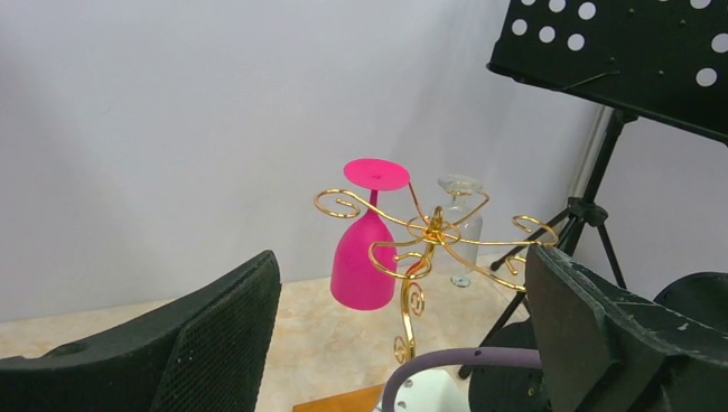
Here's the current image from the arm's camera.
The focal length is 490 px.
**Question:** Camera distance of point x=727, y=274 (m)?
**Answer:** 0.249 m

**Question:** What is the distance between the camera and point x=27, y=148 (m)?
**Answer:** 0.654 m

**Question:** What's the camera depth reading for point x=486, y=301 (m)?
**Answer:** 0.935 m

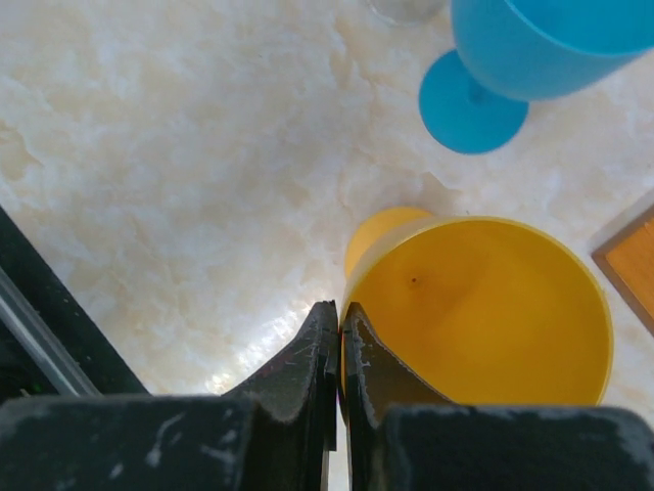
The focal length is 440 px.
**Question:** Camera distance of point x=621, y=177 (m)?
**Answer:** 0.287 m

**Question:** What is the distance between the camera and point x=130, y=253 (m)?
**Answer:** 0.320 m

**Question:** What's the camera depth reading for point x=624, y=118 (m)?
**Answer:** 0.286 m

